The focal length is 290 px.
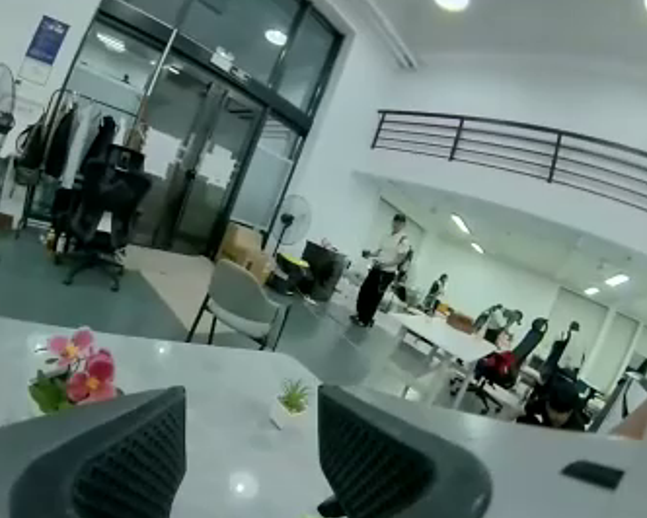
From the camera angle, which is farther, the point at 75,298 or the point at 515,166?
the point at 515,166

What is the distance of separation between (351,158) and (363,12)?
2547 mm

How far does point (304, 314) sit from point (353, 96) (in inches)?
149.23

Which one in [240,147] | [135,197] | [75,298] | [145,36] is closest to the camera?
[75,298]

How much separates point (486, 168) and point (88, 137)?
5.26 meters

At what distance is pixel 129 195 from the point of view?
1.86 m

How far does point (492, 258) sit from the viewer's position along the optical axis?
19.523 feet

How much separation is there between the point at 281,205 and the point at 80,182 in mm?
3025

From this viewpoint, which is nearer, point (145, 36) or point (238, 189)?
point (145, 36)

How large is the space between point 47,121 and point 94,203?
131.3 centimetres

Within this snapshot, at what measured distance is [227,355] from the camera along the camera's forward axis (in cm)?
65.4

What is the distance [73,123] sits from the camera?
6.303 feet

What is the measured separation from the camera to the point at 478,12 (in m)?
3.71

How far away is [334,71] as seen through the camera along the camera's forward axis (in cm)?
457.8

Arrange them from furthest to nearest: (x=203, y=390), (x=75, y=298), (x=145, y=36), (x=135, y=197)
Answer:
1. (x=145, y=36)
2. (x=135, y=197)
3. (x=75, y=298)
4. (x=203, y=390)

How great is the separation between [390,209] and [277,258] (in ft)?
10.94

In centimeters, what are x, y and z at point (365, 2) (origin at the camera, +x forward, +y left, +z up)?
(382.1, -86.7, 400.3)

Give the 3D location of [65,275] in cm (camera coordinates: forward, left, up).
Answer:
(177.3, 203.2, -15.5)

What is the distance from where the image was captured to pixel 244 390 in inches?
22.07

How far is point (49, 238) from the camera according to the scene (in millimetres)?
1927

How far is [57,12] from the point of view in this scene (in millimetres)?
1507

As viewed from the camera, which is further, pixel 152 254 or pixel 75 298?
pixel 152 254

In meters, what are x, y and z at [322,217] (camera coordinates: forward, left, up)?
(5.235, 0.006, 0.743)
